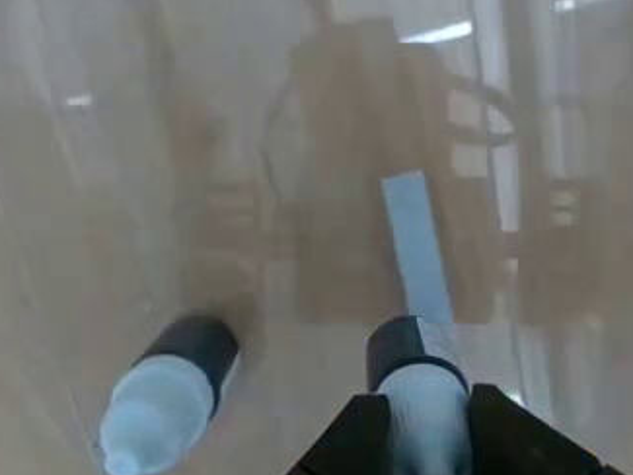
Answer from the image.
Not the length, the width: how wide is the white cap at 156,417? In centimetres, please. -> 2.6
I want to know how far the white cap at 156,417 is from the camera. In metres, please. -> 0.125
